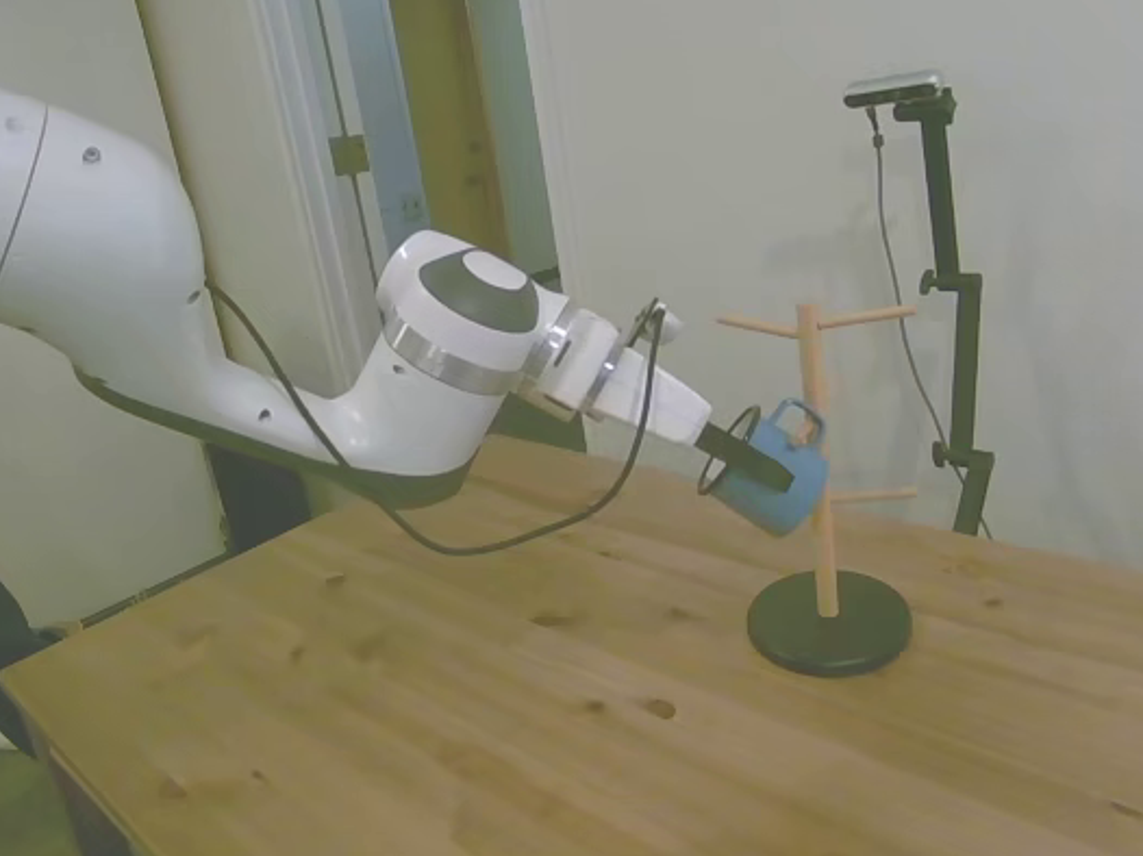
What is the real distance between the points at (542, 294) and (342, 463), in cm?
19.5
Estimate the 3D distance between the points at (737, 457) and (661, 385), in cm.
12.3
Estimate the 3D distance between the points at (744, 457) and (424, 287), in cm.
28.4
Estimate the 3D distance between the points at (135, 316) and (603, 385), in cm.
28.6
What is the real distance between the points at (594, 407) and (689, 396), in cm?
6.7
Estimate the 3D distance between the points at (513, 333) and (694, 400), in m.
0.131
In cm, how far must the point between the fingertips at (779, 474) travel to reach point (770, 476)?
1.3
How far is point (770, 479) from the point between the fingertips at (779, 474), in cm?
1.3
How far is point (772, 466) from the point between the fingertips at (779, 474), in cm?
1.4
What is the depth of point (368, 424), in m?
0.562
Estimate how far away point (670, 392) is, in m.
0.585
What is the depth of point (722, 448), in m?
0.668
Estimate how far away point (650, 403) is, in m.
0.584
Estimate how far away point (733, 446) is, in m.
0.670
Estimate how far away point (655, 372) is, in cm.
58.7
